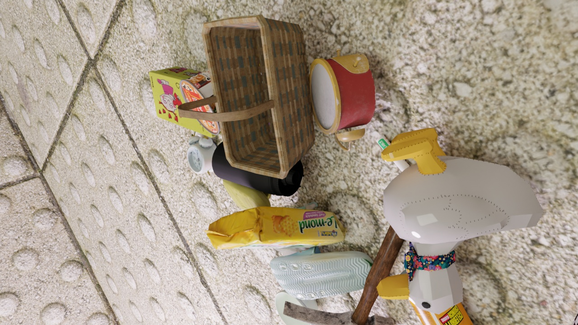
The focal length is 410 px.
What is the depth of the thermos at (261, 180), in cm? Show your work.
Edges: (211, 160), (301, 181)
Real size across the line of sight ≈ 18.4 cm
Size in the image = √((301 − 211)² + (181 − 160)²) = 92 px
Depth = focal length × real size / size in the image = 410 × 18.4 / 92 = 82.0 cm
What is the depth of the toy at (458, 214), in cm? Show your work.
Edges: (434, 129), (434, 313)
Real size across the line of sight ≈ 26.0 cm
Size in the image = 313 − 129 = 184 px
Depth = focal length × real size / size in the image = 410 × 26.0 / 184 = 57.9 cm
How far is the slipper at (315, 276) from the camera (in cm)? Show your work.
Edges: (276, 280), (372, 260)
Real size across the line of sight ≈ 20.6 cm
Size in the image = √((372 − 276)² + (280 − 260)²) = 98 px
Depth = focal length × real size / size in the image = 410 × 20.6 / 98 = 86.2 cm
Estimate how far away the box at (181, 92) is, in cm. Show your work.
Edges: (152, 92), (213, 92)
Real size across the line of sight ≈ 14.3 cm
Size in the image = 213 − 152 = 61 px
Depth = focal length × real size / size in the image = 410 × 14.3 / 61 = 96.1 cm
